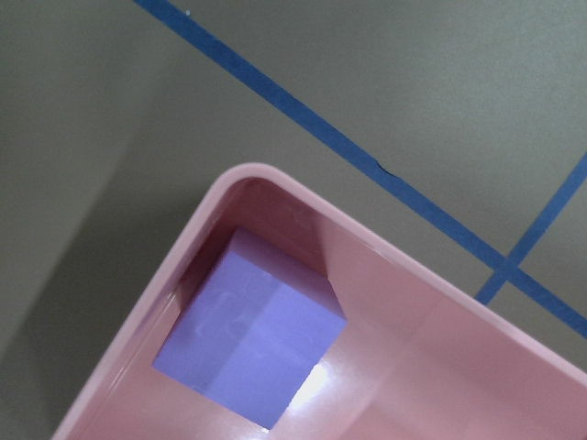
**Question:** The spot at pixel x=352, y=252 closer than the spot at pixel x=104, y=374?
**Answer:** Nope.

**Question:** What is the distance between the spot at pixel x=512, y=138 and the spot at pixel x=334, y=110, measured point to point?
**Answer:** That's roughly 4.0 in.

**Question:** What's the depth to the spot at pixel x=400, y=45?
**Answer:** Depth: 8.8 in.

